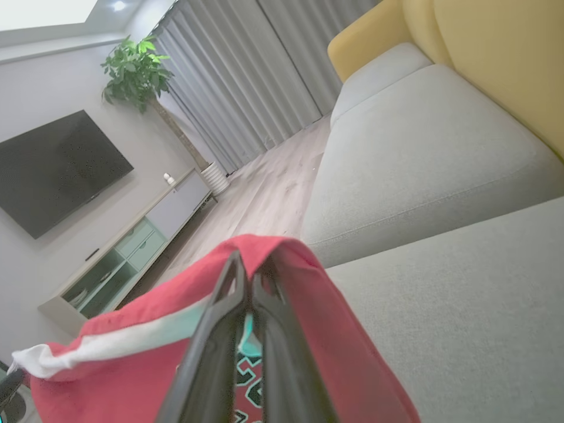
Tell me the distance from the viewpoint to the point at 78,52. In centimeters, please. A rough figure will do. 297 cm
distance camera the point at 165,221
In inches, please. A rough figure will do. 107 in
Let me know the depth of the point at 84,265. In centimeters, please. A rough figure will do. 199 cm
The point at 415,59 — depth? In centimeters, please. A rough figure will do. 171 cm
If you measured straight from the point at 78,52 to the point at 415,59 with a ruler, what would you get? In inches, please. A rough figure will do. 130 in
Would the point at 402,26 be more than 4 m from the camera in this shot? no
